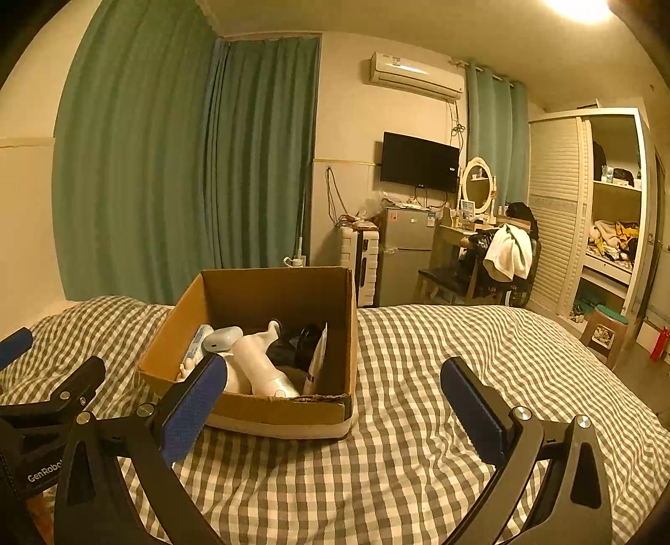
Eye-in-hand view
the spot at column 387, row 336 observed depth: 38 centimeters
Euclidean distance the spot at column 515, row 194 to the spot at column 445, row 231: 107 centimeters
distance the spot at column 344, row 319 to the spot at column 387, row 337: 7 centimeters
distance camera to the spot at column 405, row 195: 212 centimeters
the spot at column 387, row 337 range from camera: 38 centimeters
range to the spot at column 445, row 231: 202 centimeters
camera-to-spot at column 344, row 319 distance: 38 centimeters
lens-to-spot at column 373, row 97 distance: 183 centimeters
